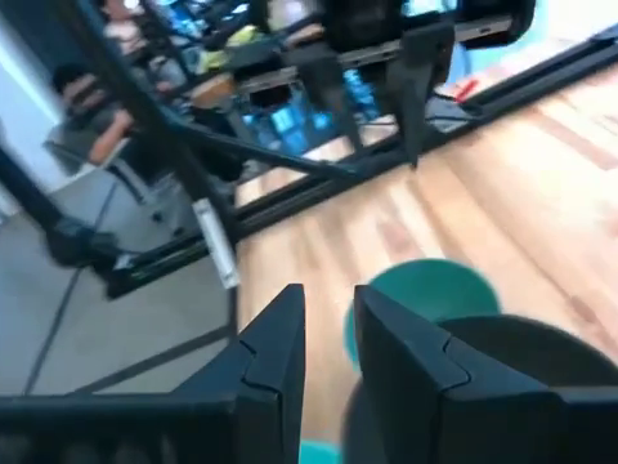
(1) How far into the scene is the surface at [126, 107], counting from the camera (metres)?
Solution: about 0.586 metres
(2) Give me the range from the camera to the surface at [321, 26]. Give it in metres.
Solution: about 0.256 metres
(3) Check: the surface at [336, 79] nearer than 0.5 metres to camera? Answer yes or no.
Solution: yes
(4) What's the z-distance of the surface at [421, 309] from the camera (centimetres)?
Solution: about 45.7 centimetres
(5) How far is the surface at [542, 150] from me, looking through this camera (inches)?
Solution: about 23.4 inches
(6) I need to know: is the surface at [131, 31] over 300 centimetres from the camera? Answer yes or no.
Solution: no
